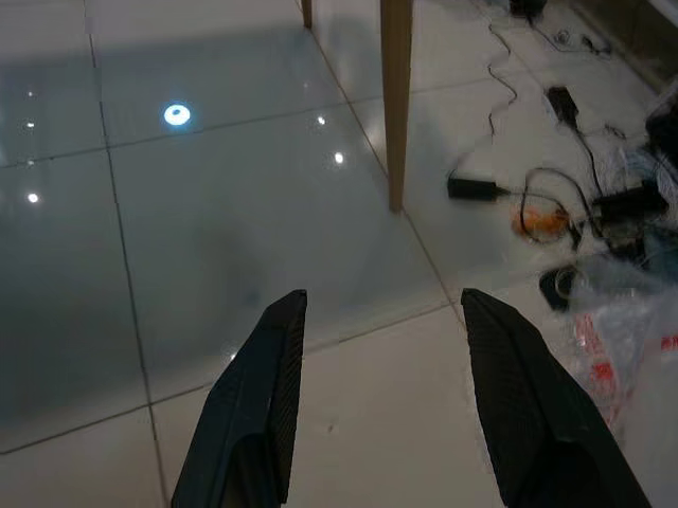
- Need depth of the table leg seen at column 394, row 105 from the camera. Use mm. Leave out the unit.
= 692
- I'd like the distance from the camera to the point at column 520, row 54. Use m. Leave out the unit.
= 1.249
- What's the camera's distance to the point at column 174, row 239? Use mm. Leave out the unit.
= 836
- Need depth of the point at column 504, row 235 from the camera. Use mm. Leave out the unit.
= 890
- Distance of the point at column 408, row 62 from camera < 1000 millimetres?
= yes
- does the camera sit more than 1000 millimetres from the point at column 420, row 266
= no
